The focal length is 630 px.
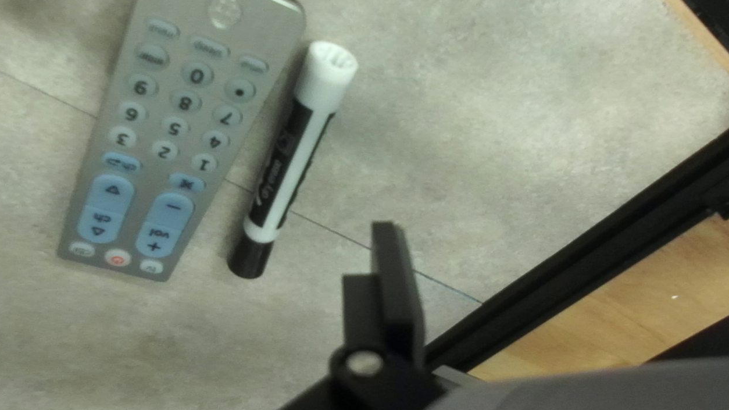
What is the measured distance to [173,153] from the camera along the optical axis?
0.742 feet

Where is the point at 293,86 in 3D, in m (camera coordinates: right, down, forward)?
(-0.027, -0.044, 0.238)

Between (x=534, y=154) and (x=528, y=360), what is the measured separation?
166 mm

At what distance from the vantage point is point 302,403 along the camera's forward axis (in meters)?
0.104

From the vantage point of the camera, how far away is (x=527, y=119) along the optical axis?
0.264m

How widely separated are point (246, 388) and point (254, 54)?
256mm

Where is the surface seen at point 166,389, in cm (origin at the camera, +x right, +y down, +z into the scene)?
(-12.3, 11.5, 38.2)

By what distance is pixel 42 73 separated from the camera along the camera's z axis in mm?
227

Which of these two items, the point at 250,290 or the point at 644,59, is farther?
the point at 250,290

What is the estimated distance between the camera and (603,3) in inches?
9.09

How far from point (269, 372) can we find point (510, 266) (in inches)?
6.33

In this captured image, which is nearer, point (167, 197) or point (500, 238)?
point (167, 197)

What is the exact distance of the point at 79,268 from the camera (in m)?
0.300

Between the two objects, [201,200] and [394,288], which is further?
[201,200]

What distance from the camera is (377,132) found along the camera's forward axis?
0.260 meters

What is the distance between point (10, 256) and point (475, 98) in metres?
0.223

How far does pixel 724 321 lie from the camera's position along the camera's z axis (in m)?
0.389

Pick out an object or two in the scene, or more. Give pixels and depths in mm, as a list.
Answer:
- marker [292, 163]: 244 mm
